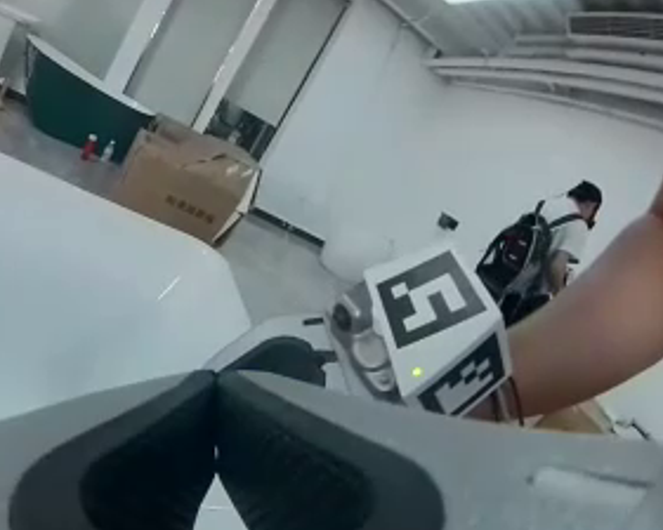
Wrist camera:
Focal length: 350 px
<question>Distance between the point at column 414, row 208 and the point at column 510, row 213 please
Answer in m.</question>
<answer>1.129m</answer>
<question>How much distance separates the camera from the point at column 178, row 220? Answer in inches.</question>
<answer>85.4in</answer>
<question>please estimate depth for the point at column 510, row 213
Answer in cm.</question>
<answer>335.5cm</answer>
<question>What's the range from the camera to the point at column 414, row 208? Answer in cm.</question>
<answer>420.0cm</answer>
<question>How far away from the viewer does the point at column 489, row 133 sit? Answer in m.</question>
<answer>3.718m</answer>
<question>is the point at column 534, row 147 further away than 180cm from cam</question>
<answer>yes</answer>
